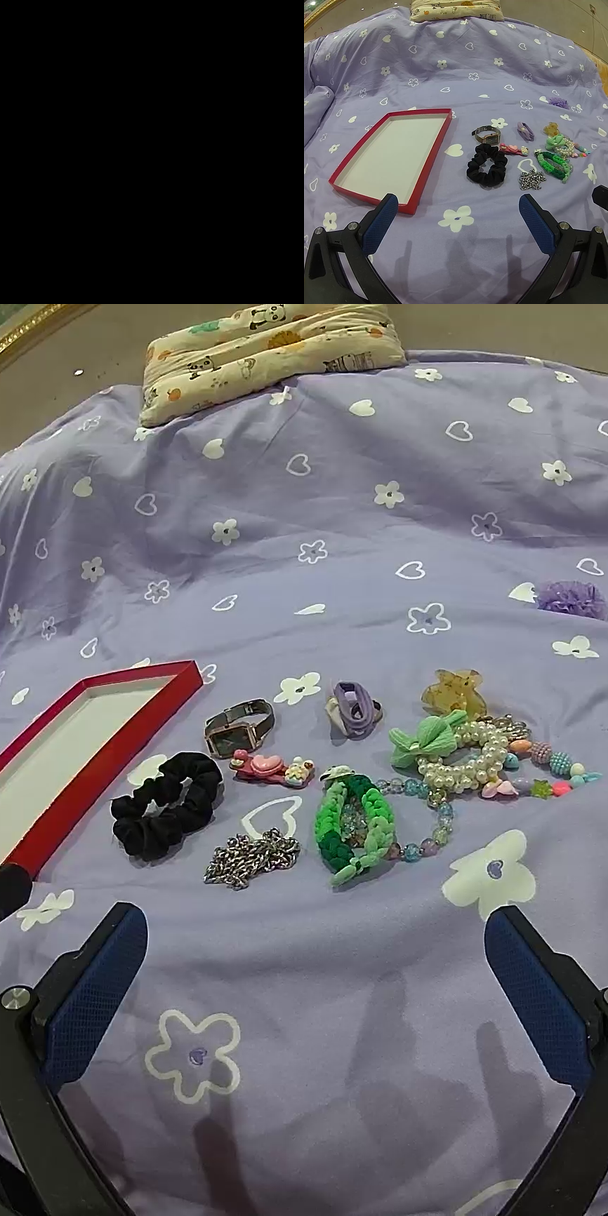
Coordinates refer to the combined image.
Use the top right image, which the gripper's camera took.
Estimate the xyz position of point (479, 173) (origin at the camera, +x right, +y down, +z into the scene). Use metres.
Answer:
(0.035, 0.031, 0.212)

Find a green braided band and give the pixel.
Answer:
[554, 166]

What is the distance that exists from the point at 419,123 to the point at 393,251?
0.324 metres

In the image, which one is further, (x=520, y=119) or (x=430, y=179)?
(x=520, y=119)

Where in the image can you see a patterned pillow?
(455,9)

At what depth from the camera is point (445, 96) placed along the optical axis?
0.463 metres

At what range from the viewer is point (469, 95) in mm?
457

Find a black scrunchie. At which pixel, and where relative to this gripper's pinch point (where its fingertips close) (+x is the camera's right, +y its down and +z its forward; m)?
(486, 164), offset (0.050, -0.014, 0.116)

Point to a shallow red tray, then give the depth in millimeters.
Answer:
[348, 163], 268 millimeters

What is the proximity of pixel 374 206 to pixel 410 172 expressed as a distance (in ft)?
0.296

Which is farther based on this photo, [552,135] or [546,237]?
[552,135]

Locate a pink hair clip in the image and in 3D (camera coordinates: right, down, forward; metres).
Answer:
[513,148], at (0.108, -0.006, 0.258)

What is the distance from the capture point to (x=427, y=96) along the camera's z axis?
1.572ft

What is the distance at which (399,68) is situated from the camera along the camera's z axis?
492mm

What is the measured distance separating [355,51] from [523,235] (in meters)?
0.815

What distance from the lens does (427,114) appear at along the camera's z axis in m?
0.399

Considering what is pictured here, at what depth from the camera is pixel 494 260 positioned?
115 millimetres

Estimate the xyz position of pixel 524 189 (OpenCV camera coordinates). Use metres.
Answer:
(0.103, 0.055, 0.195)

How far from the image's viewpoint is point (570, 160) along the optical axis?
0.229m

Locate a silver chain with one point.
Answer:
(532, 179)

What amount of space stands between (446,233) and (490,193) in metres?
0.086

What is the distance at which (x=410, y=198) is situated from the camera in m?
0.176
